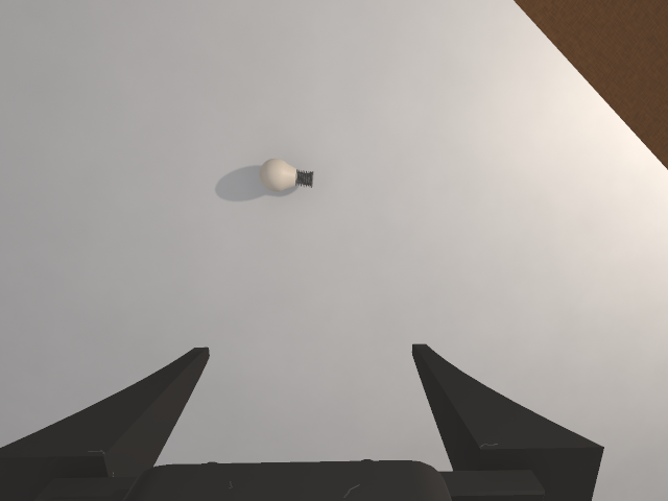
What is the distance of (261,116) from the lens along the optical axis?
0.834 feet

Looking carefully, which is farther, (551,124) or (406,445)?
(406,445)

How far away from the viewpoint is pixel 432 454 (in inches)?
13.23

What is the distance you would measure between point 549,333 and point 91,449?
383mm

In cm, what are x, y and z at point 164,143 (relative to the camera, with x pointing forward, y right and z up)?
(24.9, -13.5, 8.5)

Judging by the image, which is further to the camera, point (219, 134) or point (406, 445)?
point (406, 445)

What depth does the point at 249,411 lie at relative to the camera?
0.983 ft

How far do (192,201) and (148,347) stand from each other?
13.5cm

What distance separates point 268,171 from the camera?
0.24m

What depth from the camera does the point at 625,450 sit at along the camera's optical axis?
0.37 meters

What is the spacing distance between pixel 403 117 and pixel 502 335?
238 mm

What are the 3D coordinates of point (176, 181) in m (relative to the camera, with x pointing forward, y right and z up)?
(0.255, -0.129, 0.057)

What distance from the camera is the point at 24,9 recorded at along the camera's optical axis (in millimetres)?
222

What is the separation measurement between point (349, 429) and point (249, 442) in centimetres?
9.9

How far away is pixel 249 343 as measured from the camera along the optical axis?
0.29m

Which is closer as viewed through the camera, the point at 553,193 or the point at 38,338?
the point at 38,338

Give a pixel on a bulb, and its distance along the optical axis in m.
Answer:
[283,175], 0.241 m

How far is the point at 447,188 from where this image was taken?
0.28 m
